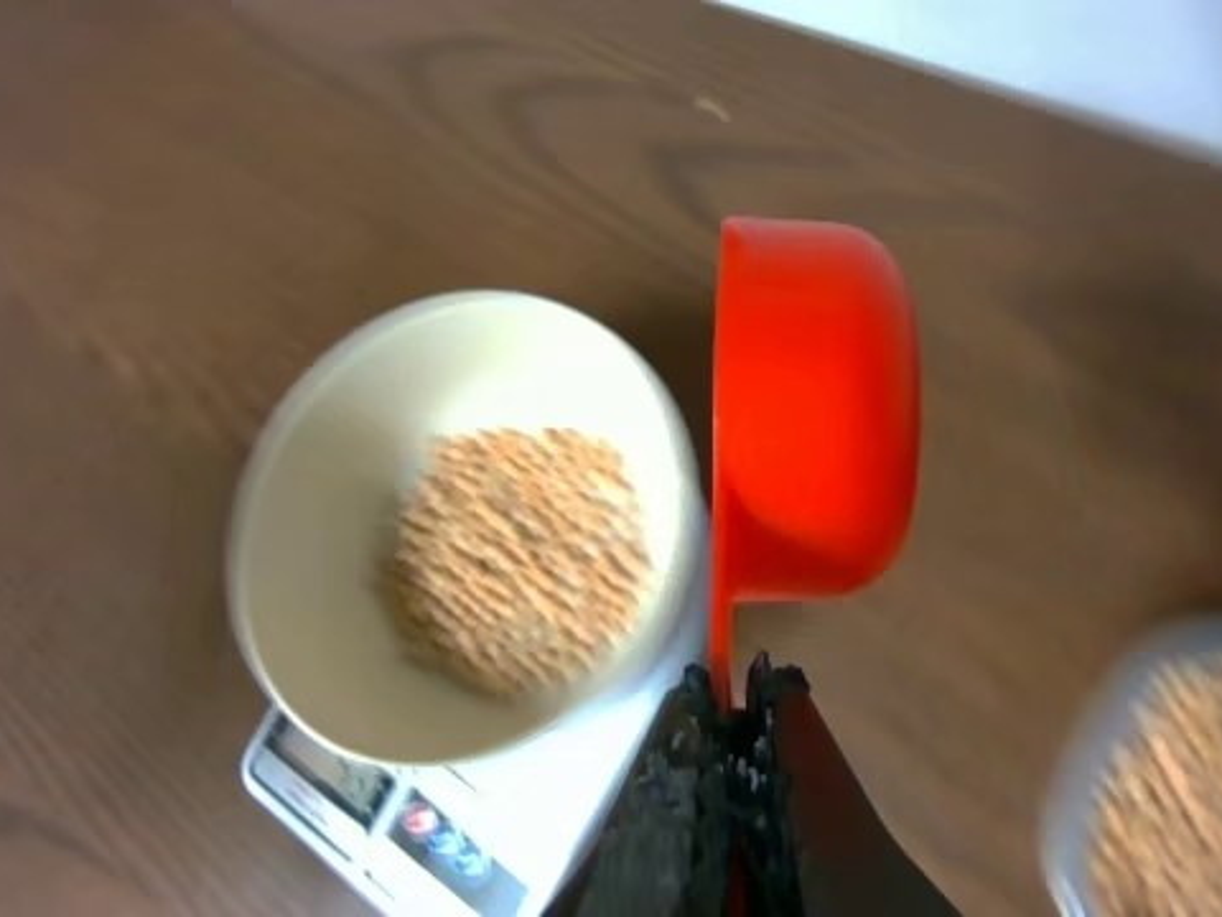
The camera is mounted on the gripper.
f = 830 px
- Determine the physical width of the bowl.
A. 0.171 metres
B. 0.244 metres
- A
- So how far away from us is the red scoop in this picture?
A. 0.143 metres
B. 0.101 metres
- B
